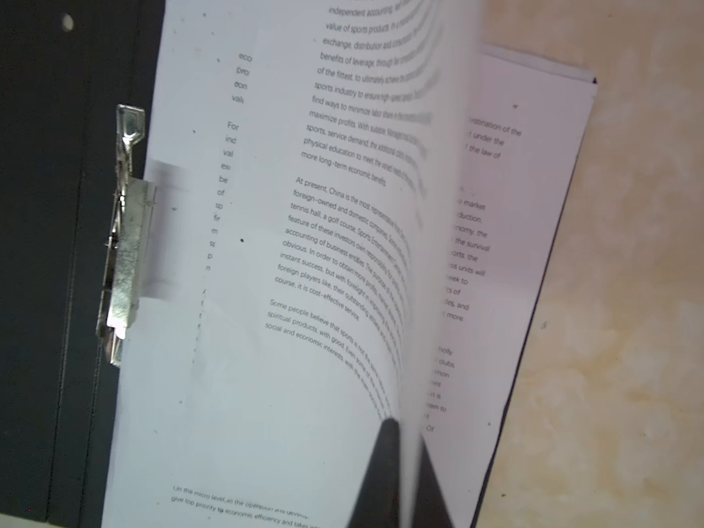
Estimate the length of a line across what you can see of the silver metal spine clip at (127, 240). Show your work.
True span ~ 13.2 cm
Opposite edges: (116, 365), (139, 108)
Span in the image = sqrt((139 - 116)**2 + (365 - 108)**2) = 258 px
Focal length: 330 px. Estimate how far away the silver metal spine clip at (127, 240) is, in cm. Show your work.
Depth = focal length * true span / span in the image = 330 * 13.2 / 258 = 16.9 cm
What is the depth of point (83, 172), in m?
0.173
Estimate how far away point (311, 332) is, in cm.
18.1
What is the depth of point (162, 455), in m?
0.195
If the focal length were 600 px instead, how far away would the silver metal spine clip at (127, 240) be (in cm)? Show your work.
Depth = focal length * true span / span in the image = 600 * 13.2 / 258 = 30.7 cm
